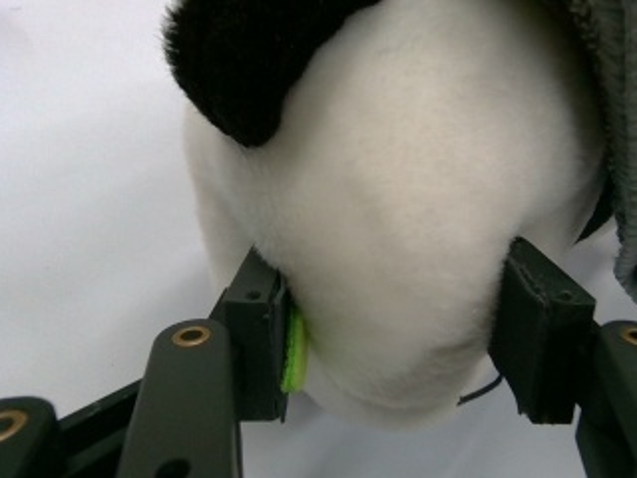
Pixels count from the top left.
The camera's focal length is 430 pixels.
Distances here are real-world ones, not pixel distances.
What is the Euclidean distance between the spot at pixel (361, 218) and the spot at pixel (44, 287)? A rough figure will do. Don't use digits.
fourteen centimetres
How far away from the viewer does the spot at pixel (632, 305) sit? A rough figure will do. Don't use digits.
twenty-two centimetres
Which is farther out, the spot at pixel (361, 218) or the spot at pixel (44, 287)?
the spot at pixel (44, 287)
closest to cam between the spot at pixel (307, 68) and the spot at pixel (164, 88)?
the spot at pixel (307, 68)
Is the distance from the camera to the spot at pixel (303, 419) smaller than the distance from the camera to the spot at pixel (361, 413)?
no
